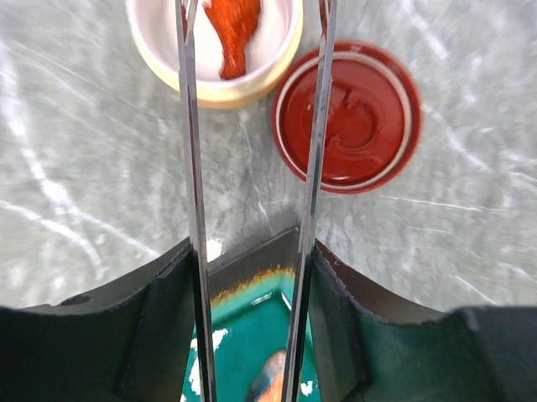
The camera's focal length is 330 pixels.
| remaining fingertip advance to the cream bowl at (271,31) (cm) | 16.8 |
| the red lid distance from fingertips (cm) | 16.7 |
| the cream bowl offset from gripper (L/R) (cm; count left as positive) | -0.7 |
